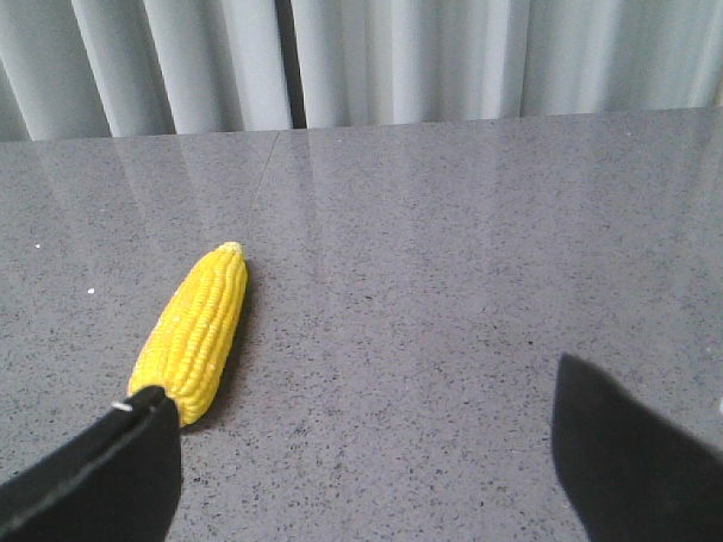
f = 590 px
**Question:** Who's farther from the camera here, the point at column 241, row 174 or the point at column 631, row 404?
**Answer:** point at column 241, row 174

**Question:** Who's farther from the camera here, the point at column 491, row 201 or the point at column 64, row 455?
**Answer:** point at column 491, row 201

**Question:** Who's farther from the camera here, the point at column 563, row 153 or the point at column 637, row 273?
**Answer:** point at column 563, row 153

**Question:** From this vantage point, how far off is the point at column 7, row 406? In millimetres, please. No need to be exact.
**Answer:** 382

